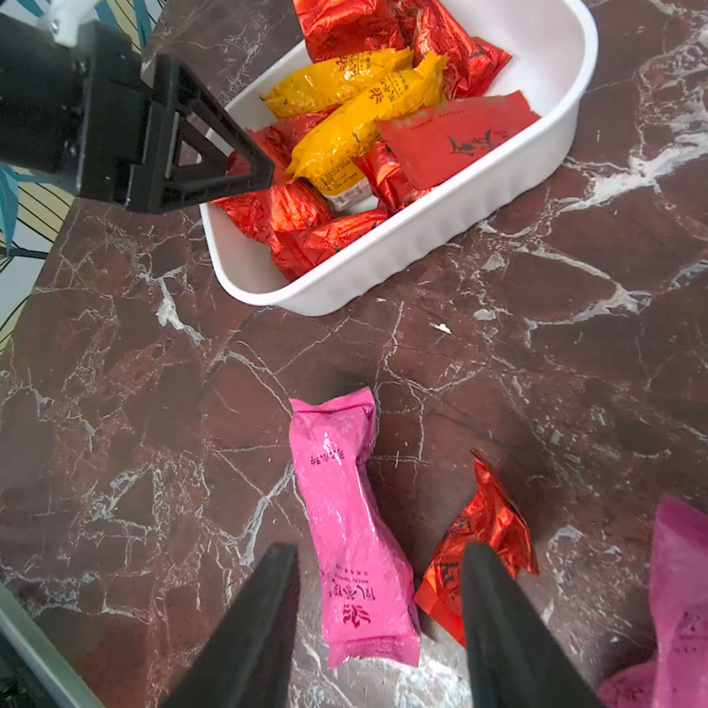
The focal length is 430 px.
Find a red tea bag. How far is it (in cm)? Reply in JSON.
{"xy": [346, 15], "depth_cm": 26.6}
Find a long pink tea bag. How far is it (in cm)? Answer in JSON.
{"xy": [363, 565], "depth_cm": 21.4}
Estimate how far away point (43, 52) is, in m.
0.179
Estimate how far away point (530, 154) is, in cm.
22.6
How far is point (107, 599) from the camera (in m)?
0.319
